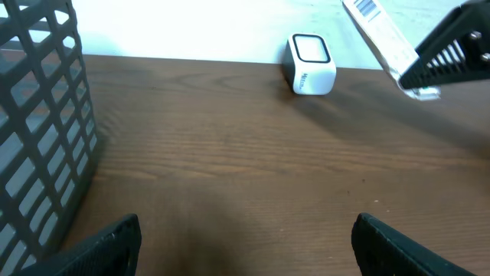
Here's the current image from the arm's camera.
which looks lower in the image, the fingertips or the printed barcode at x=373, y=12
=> The fingertips are lower in the image.
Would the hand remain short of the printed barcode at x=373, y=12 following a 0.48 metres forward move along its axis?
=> No.
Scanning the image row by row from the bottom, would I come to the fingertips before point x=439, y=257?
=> No.
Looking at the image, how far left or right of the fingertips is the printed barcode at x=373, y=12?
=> From here, 0.123 metres to the right.
